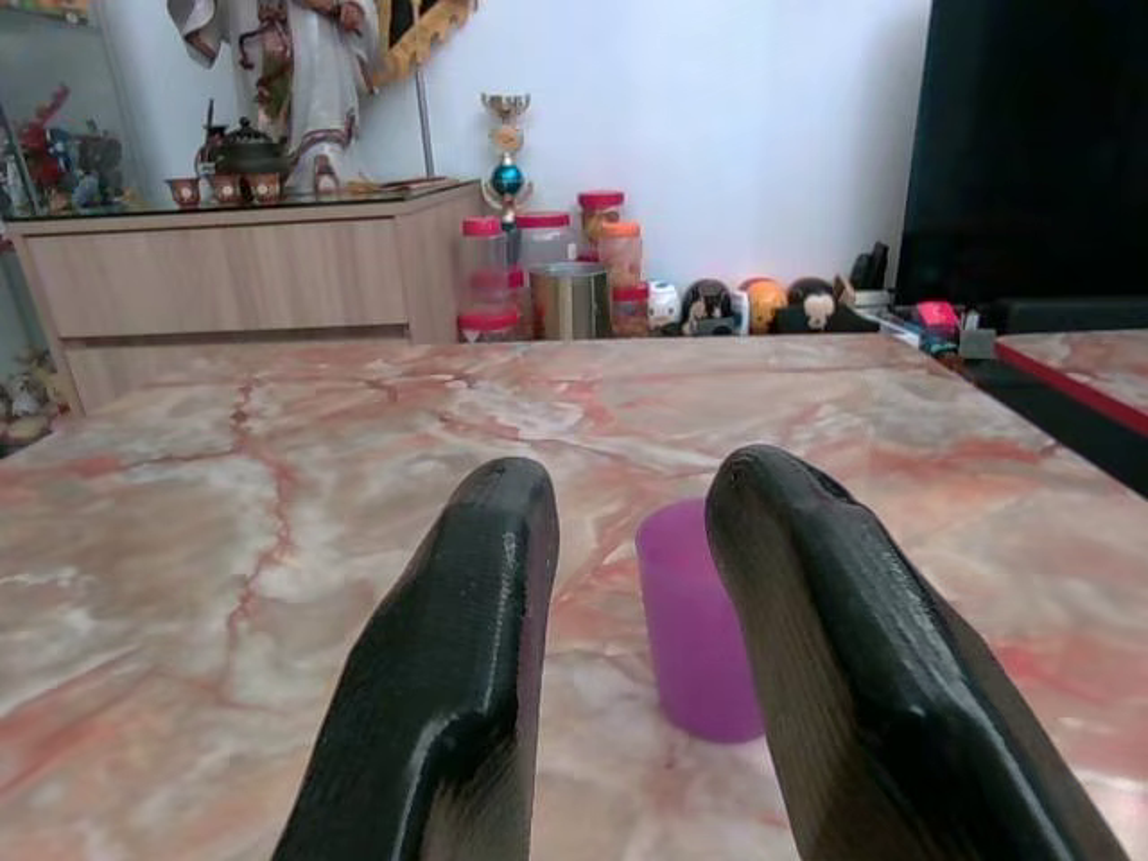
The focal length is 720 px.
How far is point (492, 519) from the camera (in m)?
0.077
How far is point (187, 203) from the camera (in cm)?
108.1
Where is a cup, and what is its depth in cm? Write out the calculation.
Location: (711, 698)
Opposite edges: (663, 509), (718, 741)
Apparent size = √((718 - 663)² + (741 - 509)²) = 238 px
Physical size ≈ 10.0 cm
Depth = focal length × physical size / apparent size = 720 × 10.0 / 238 = 30.3 cm
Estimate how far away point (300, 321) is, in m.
1.092
